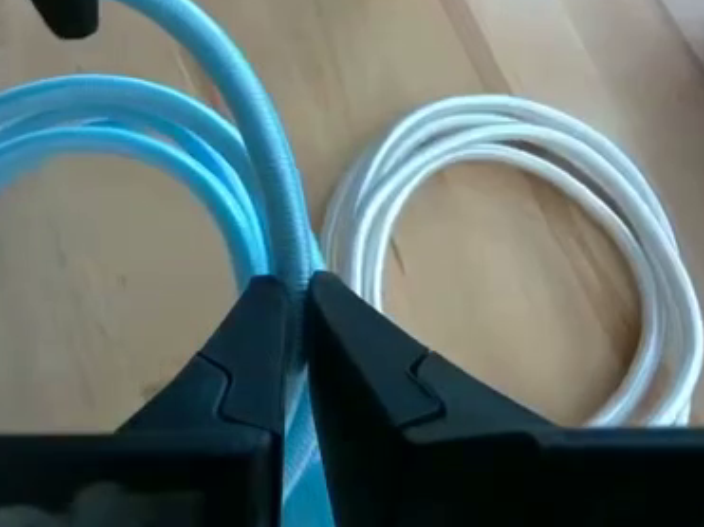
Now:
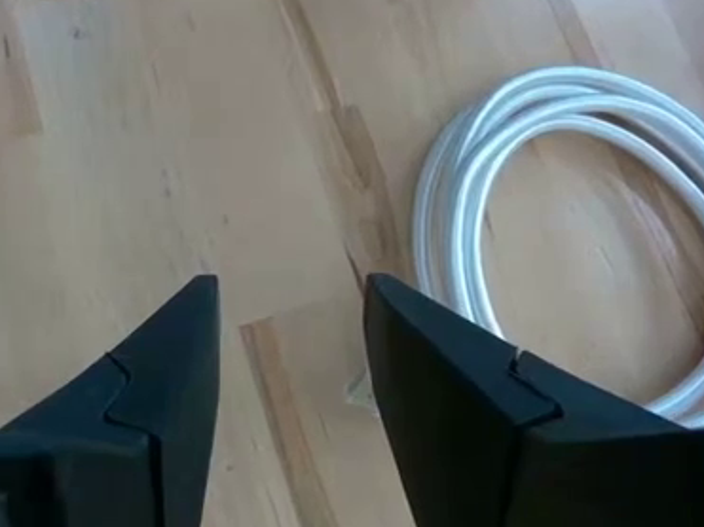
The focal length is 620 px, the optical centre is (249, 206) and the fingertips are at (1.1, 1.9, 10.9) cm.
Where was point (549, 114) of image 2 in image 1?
[456, 145]
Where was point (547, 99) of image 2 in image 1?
[454, 130]
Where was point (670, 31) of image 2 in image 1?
[580, 49]
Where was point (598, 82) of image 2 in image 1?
[506, 109]
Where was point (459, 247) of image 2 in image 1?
[358, 280]
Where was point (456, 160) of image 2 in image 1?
[357, 196]
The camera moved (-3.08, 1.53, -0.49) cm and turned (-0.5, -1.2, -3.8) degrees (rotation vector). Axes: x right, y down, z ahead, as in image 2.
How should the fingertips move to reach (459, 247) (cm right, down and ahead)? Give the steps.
Match in image 1: (358, 280)
Lens distortion: small
Without the rotation = (358, 280) rotated by (0.5, 1.2, 3.8) degrees = (366, 282)
Parallax in x = 366 - 459 = -93 px
Pixels from centre = 366 - 249 = 117 px
Depth = (focal length * move right - pixels from centre * move ahead) / parallax = (620 * (-3.08) - 117 * (-0.49)) / (-93) = (-1909.6 - (-57.33)) / (-93) = -1852.27 / (-93) = 19.9 cm
Right of the camera = (x - centre x) * depth / focal length = (459 - 249) * 19.9 / 620 = 6.7 cm
Down from the camera = (y - centre y) * depth / focal length = (247 - 206) * 19.9 / 620 = 1.3 cm
From the fingertips = (right, down, depth) - fingertips = (6.7, 1.3, 19.9) - (1.1, 1.9, 10.9) = (5.6, -0.6, 9.0) cm
Between the fingers? no
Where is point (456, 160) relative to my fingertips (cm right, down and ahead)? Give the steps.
Match in image 1: (357, 196)
Lens distortion: small
Without the rotation = (357, 196) rotated by (0.5, 1.2, 3.8) degrees = (371, 198)
Parallax in x = 371 - 456 = -85 px
Pixels from centre = 371 - 249 = 122 px
Depth = (focal length * move right - pixels from centre * move ahead) / parallax = (620 * (-3.08) - 122 * (-0.49)) / (-85) = (-1909.6 - (-59.78)) / (-85) = -1849.82 / (-85) = 21.8 cm
Right of the camera = (x - centre x) * depth / focal length = (456 - 249) * 21.8 / 620 = 7.3 cm
Down from the camera = (y - centre y) * depth / focal length = (160 - 206) * 21.8 / 620 = -1.6 cm
From the fingertips = (right, down, depth) - fingertips = (7.3, -1.6, 21.8) - (1.1, 1.9, 10.9) = (6.2, -3.5, 10.9) cm
Between the fingers? no
